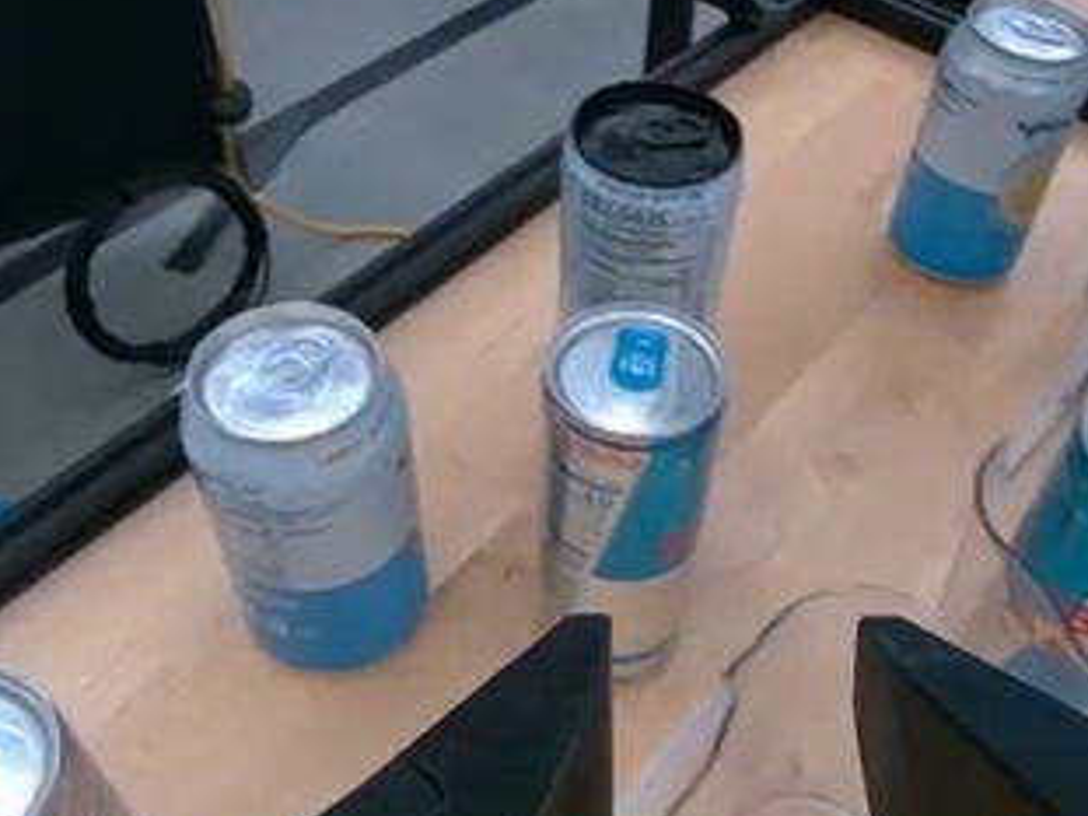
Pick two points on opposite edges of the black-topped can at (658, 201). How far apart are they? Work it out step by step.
Real span ~ 5.4 cm
Endpoints: (559, 197), (734, 205)
Span in pixels = sqrt((734 - 559)**2 + (205 - 197)**2) = 175 px
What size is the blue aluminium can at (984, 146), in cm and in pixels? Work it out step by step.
Real span ~ 12.8 cm
Endpoints: (934, 273), (1043, 0)
Span in pixels = sqrt((1043 - 934)**2 + (273 - 0)**2) = 294 px
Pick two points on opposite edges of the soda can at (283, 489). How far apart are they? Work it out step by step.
Real span ~ 6.0 cm
Endpoints: (204, 500), (412, 473)
Span in pixels = sqrt((412 - 204)**2 + (500 - 473)**2) = 210 px
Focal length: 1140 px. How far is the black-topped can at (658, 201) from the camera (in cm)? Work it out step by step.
Distance = focal length * real span / span in pixels = 1140 * 5.4 / 175 = 35.2 cm
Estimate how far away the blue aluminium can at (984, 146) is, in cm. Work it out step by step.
Distance = focal length * real span / span in pixels = 1140 * 12.8 / 294 = 49.6 cm
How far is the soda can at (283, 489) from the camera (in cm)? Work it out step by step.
Distance = focal length * real span / span in pixels = 1140 * 6.0 / 210 = 32.6 cm
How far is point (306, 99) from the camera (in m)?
2.099
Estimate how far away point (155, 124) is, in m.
1.659
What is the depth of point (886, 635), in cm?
10.0
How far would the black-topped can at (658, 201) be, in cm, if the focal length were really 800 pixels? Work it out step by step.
Distance = focal length * real span / span in pixels = 800 * 5.4 / 175 = 24.7 cm
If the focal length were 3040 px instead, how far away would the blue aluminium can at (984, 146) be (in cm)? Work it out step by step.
Distance = focal length * real span / span in pixels = 3040 * 12.8 / 294 = 132.4 cm
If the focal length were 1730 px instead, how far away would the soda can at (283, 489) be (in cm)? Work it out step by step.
Distance = focal length * real span / span in pixels = 1730 * 6.0 / 210 = 49.4 cm
